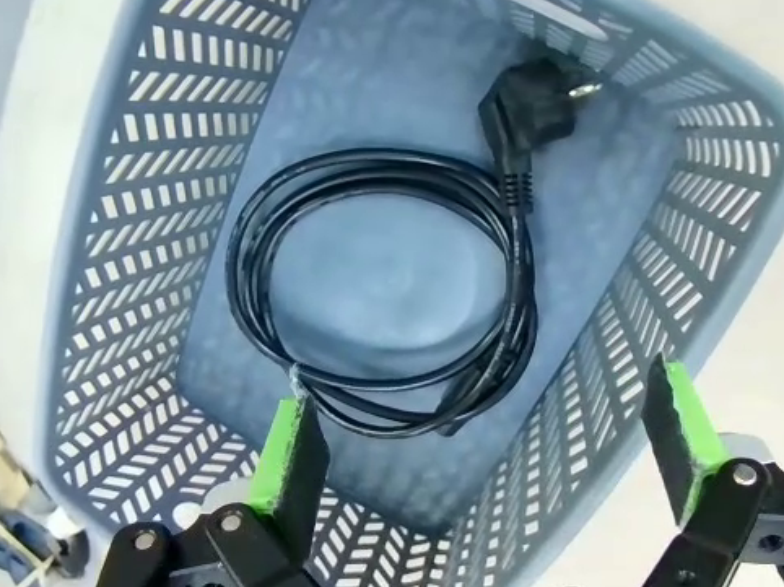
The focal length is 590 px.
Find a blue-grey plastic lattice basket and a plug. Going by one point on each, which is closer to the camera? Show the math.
Blue-grey plastic lattice basket: pixel (313, 12), depth ≈ 28.5 cm
Plug: pixel (529, 109), depth ≈ 23.6 cm
Depths: 23.6 < 28.5
Closer: plug
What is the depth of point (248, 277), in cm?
32.1
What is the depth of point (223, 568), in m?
0.09
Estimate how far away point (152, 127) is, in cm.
22.7
